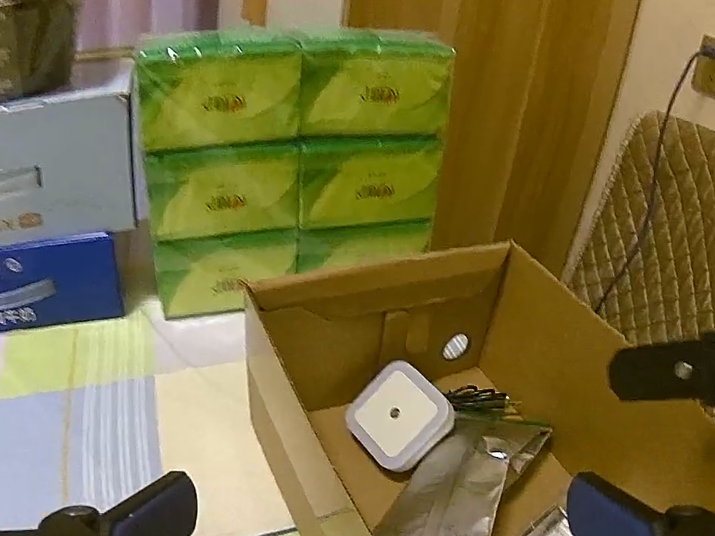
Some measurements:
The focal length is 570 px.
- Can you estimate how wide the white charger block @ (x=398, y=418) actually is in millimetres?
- My estimate is 66 mm.
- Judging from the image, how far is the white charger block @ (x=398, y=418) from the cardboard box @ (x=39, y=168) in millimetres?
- That's roughly 348 mm.
